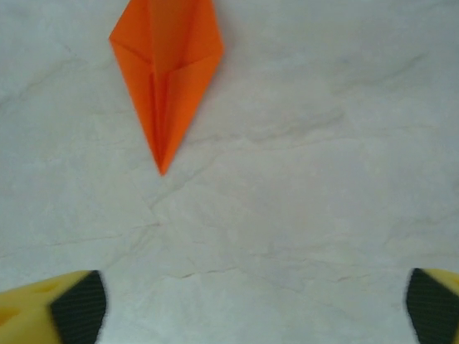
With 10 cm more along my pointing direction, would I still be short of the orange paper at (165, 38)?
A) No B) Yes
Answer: B
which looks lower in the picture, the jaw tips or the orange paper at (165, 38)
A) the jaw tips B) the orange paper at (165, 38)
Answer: A
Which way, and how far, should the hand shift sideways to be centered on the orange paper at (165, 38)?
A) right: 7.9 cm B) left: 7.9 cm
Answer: B
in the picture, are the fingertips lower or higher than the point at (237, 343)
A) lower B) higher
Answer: B
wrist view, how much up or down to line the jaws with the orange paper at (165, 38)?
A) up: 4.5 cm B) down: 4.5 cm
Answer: A
